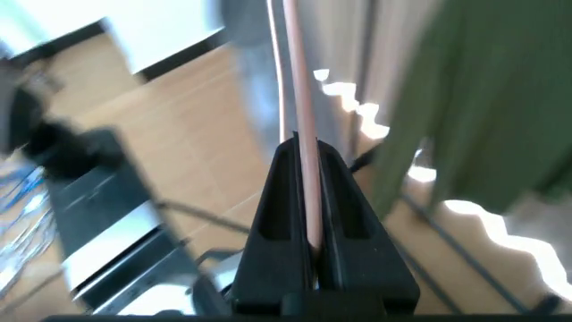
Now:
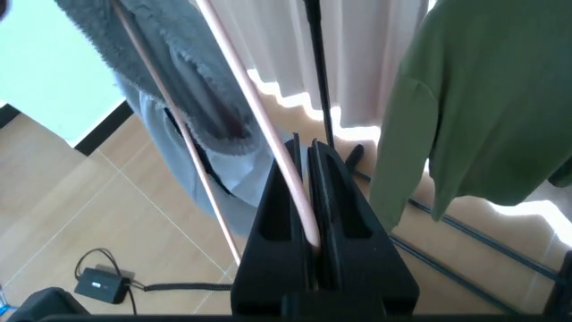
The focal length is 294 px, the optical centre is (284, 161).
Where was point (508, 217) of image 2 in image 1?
[499, 247]
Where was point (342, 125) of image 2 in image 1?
[376, 121]
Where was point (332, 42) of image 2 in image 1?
[387, 34]
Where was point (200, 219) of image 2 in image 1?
[221, 163]
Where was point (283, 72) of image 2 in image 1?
[337, 55]
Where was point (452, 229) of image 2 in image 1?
[442, 241]
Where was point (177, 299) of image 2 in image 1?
[179, 220]
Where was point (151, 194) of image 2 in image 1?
[187, 130]
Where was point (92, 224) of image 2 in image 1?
[130, 140]
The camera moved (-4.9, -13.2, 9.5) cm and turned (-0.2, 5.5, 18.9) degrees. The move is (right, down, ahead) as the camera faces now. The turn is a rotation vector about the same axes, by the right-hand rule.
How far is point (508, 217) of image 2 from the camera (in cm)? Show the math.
Match in image 1: (499, 247)
Lens distortion: small
Corrected for the turn = (499, 247) rotated by (0.2, -5.5, -18.9) degrees = (473, 175)
Shift in y = 175 − 217 = -42 px
Pixels from centre = 175 − 161 = 14 px
Depth = (focal length × move down − pixels from centre × move ahead) ÷ shift = (294 × (-13.2) − 14 × 9.5) ÷ (-42) = (-3880.8 − 133) ÷ (-42) = -4013.8 ÷ (-42) = 95.6 cm
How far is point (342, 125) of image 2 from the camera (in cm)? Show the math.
Match in image 1: (376, 121)
Lens distortion: small
Corrected for the turn = (376, 121) rotated by (0.2, -5.5, -18.9) degrees = (329, 98)
Shift in y = 98 − 125 = -27 px
Pixels from centre = 98 − 161 = -63 px
Depth = (focal length × move down − pixels from centre × move ahead) ÷ shift = (294 × (-13.2) − (-63) × 9.5) ÷ (-27) = (-3880.8 − (-598.5)) ÷ (-27) = -3282.3 ÷ (-27) = 121.6 cm
